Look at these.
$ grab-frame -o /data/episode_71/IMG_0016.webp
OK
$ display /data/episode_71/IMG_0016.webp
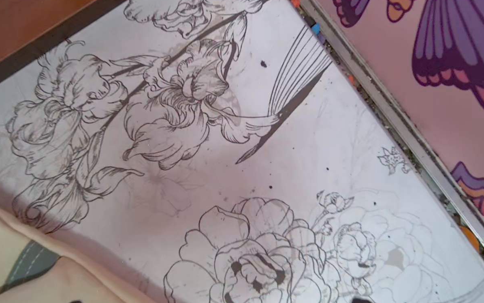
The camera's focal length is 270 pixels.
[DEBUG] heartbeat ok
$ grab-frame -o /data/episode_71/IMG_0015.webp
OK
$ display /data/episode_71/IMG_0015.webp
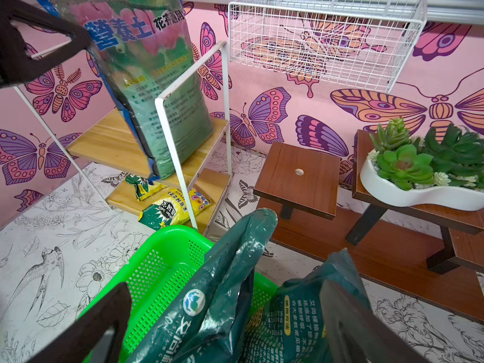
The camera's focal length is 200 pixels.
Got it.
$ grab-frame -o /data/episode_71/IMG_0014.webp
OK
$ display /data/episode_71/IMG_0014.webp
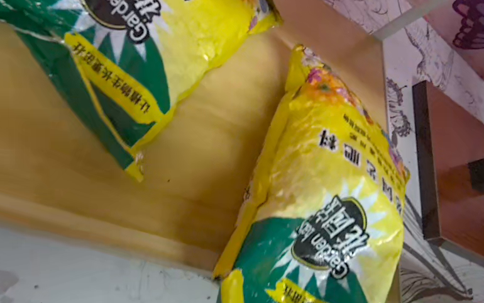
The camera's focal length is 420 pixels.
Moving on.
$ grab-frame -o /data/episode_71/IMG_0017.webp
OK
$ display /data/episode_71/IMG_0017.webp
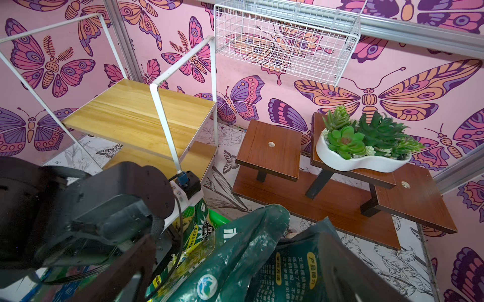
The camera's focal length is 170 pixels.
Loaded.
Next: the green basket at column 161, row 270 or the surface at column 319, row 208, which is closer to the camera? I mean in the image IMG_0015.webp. The surface at column 319, row 208
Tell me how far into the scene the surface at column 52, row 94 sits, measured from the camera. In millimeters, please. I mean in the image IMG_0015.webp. 552 mm
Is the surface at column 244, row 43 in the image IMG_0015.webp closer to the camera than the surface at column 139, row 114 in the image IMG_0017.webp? No
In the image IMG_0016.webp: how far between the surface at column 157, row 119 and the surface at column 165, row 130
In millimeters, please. 10 mm
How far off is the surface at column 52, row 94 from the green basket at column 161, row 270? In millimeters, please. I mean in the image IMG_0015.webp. 577 mm
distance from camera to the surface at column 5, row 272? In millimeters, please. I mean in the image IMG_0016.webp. 152 mm
